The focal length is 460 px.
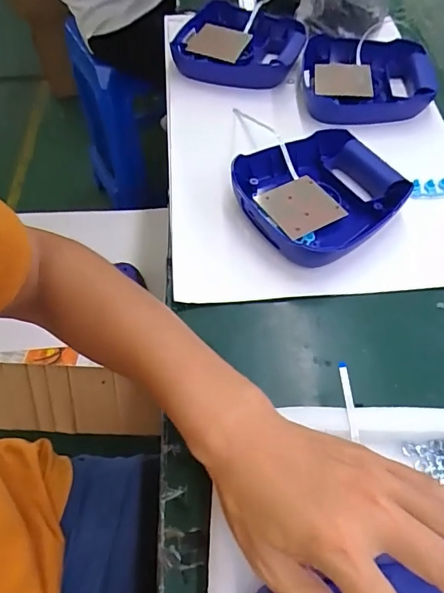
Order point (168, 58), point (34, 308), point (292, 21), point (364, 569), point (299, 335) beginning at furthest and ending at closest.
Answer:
1. point (292, 21)
2. point (168, 58)
3. point (299, 335)
4. point (34, 308)
5. point (364, 569)

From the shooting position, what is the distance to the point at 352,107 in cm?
62.7

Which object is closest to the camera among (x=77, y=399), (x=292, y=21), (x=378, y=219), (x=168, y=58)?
(x=378, y=219)

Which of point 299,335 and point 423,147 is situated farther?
point 423,147

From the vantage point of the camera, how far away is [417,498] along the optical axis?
264 millimetres

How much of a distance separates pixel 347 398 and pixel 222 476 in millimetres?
141

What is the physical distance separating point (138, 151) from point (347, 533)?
48.25 inches

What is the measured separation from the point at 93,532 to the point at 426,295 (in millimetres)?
426

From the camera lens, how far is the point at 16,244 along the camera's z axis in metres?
0.329

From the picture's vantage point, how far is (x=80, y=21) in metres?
1.050

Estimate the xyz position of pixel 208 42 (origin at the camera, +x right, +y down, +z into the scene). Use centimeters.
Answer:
(-2.0, -39.7, 75.1)

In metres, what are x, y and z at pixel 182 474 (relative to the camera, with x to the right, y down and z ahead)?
(-0.033, 0.152, 0.388)

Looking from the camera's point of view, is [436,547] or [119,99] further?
[119,99]

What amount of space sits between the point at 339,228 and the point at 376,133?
0.713 feet

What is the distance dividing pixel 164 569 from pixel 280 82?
0.659 metres

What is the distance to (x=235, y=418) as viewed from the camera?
301 mm

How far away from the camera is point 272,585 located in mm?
253

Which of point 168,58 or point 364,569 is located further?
point 168,58

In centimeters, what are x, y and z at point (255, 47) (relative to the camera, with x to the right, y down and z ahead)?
(5.4, -39.1, 75.1)

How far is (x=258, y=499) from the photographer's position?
10.34 inches

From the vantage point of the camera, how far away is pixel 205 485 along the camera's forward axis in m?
0.381

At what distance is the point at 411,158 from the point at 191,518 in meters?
0.585

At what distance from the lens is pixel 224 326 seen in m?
0.467
